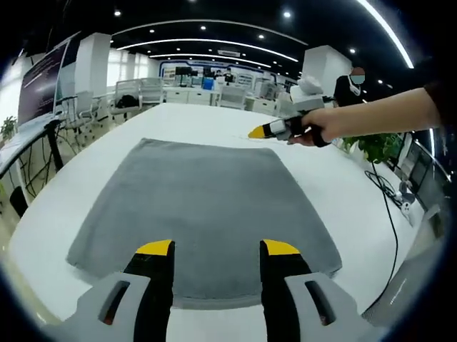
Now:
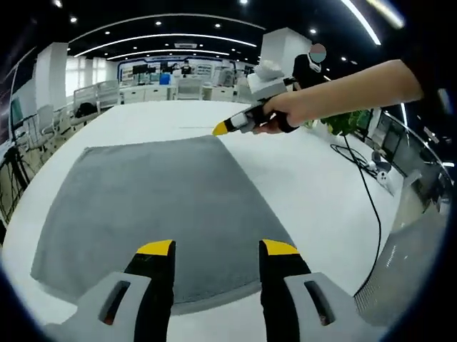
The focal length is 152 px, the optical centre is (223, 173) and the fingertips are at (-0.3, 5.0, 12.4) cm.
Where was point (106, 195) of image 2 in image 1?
[160, 188]
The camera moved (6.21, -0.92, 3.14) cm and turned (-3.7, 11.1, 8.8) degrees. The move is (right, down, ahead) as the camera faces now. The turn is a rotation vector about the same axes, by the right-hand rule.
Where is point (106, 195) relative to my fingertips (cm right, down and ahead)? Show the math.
Same point in image 1: (160, 188)
Lens distortion: too large to triangulate
Estimated depth ≈ 19.4 cm
Right of the camera ≈ -19.6 cm
Down from the camera ≈ 3.7 cm
From the fingertips = (right, down, depth) − fingertips = (-19.6, 3.7, 19.4) − (-0.3, 5.0, 12.4) = (-19.3, -1.3, 7.0) cm
Between the fingers? no
